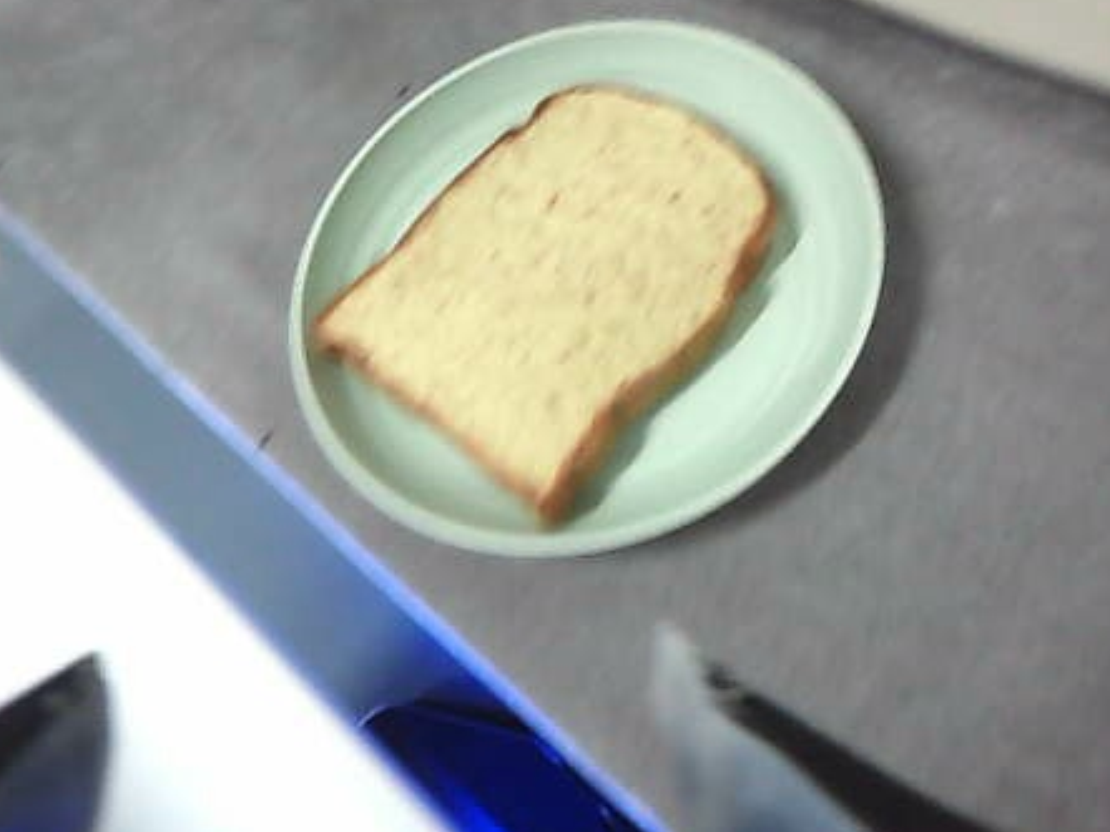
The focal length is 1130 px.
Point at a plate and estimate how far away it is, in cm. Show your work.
Location: (794, 333)
Endpoints: (310, 427), (863, 150)
Apparent size = sqrt((863 - 310)**2 + (427 - 150)**2) = 618 px
True size ~ 20.0 cm
Distance = focal length * true size / apparent size = 1130 * 20.0 / 618 = 36.6 cm
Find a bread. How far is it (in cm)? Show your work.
Location: (571, 275)
Endpoints: (434, 422), (701, 121)
Apparent size = sqrt((701 - 434)**2 + (422 - 121)**2) = 402 px
True size ~ 13.7 cm
Distance = focal length * true size / apparent size = 1130 * 13.7 / 402 = 38.5 cm
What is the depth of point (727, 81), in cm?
39.0
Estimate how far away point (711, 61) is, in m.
0.394
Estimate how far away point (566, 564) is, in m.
0.371
